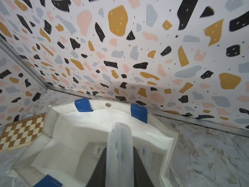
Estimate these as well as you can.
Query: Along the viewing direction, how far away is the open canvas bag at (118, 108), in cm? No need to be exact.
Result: Depth: 25 centimeters.
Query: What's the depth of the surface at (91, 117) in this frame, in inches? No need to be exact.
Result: About 11 inches.
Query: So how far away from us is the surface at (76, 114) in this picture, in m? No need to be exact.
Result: The camera is 0.28 meters from the surface at (76, 114).
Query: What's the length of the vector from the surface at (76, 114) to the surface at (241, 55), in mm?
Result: Around 406 millimeters.
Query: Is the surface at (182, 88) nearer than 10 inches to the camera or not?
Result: Nope.
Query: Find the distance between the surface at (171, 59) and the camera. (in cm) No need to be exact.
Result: 30 centimeters or so.
